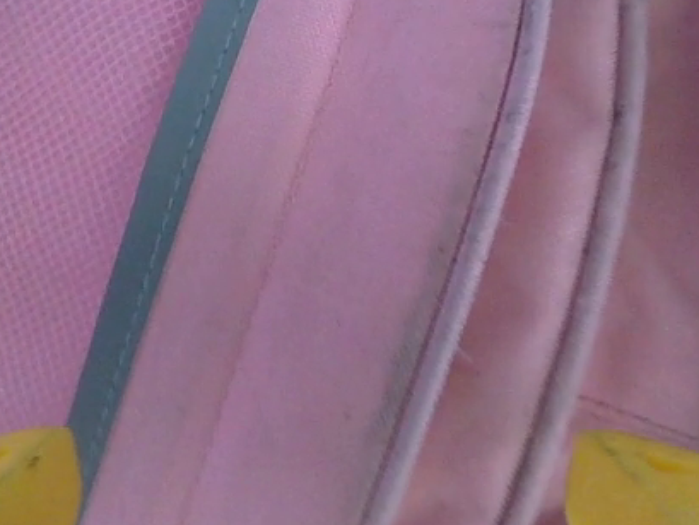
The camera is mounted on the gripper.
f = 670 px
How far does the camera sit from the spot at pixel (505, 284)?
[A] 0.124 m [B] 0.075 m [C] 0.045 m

[A] 0.124 m

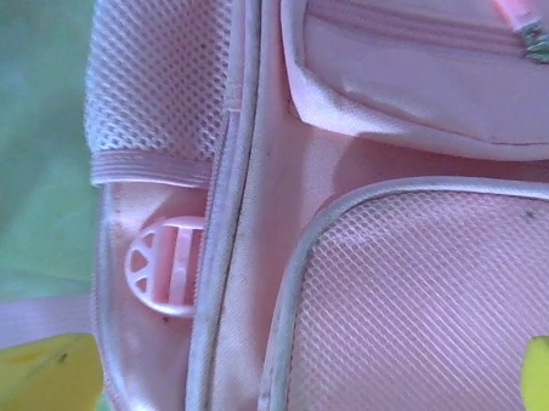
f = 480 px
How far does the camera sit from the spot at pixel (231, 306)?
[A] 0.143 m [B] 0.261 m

[A] 0.143 m

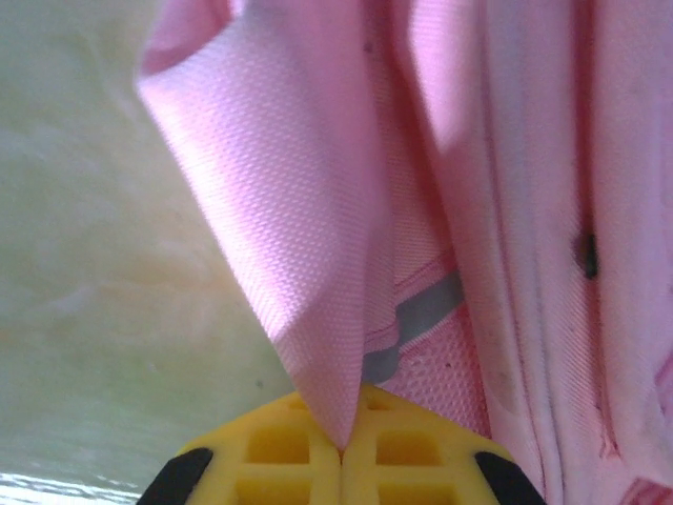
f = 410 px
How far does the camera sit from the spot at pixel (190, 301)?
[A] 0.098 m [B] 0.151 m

[A] 0.098 m

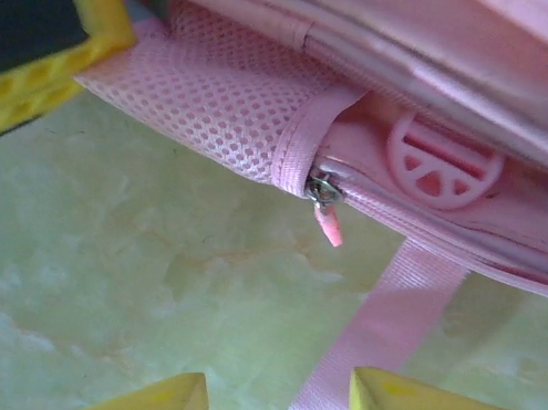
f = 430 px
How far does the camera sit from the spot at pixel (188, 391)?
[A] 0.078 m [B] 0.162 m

[A] 0.078 m

